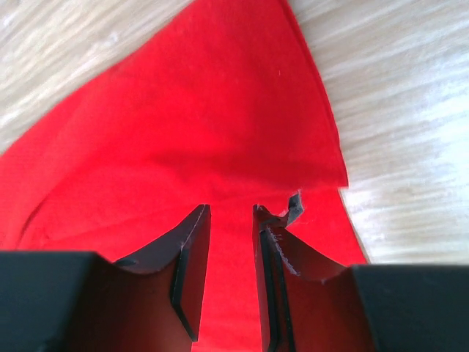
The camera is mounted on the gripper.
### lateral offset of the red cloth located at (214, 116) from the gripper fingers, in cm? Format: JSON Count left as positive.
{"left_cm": 1.0}

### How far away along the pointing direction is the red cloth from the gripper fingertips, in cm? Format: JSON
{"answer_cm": 5.5}

